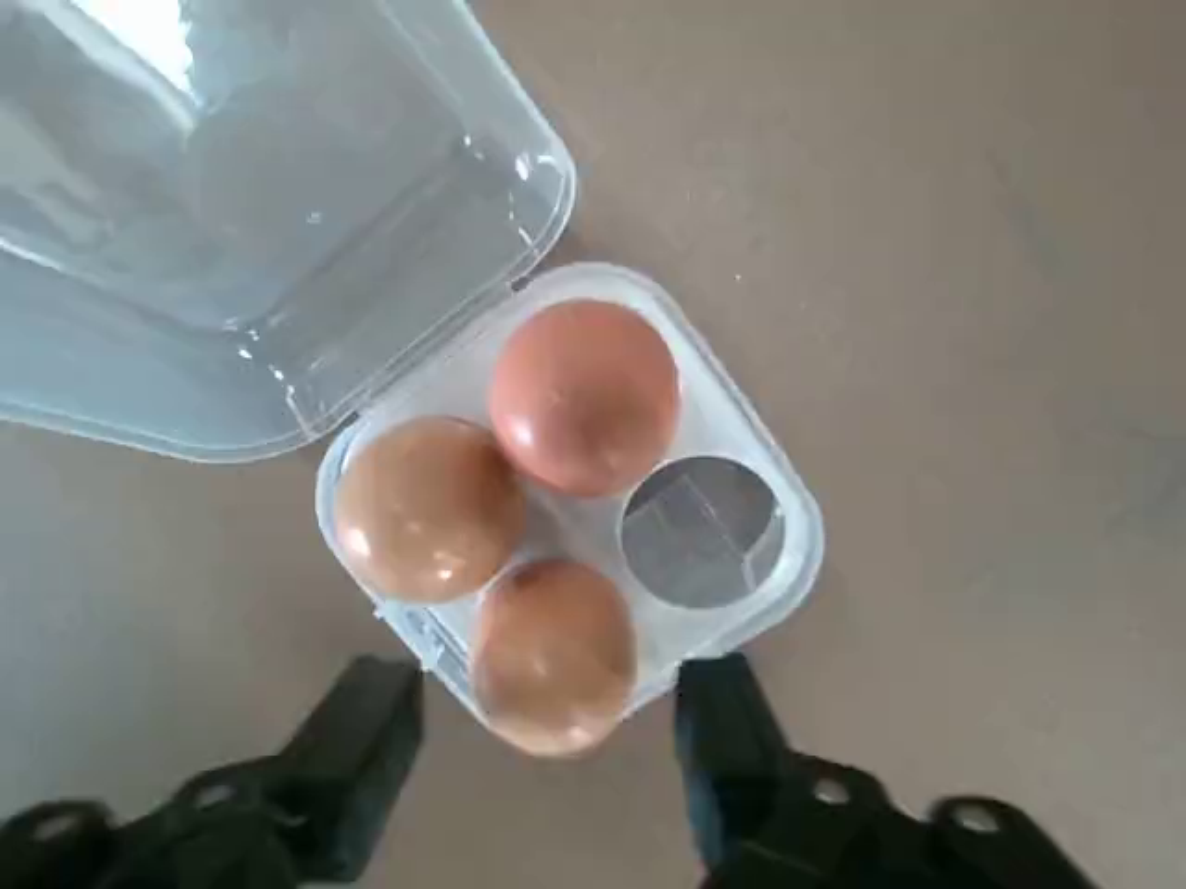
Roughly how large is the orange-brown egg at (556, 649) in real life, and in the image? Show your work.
Physical span ≈ 4.5 cm
Edges: (539, 755), (571, 561)
Span in the image = sqrt((571 - 539)^2 + (755 - 561)^2) = 197 px
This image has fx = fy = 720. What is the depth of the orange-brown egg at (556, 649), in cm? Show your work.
Depth = focal length * physical span / span in the image = 720 * 4.5 / 197 = 16.4 cm
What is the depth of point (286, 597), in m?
0.22
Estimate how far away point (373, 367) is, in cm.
17.0
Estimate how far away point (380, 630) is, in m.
0.22
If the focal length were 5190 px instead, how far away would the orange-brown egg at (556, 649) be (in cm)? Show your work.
Depth = focal length * physical span / span in the image = 5190 * 4.5 / 197 = 118.6 cm
